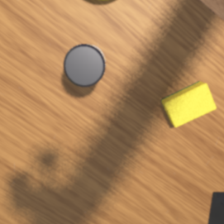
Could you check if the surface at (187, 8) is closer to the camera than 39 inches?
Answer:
Yes
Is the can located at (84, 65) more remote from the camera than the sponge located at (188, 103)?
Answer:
No
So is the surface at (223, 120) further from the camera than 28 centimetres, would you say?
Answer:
Yes
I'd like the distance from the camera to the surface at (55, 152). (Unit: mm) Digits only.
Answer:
555
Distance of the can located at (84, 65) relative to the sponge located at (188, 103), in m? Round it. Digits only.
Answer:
0.23
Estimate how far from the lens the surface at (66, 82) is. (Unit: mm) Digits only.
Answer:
518
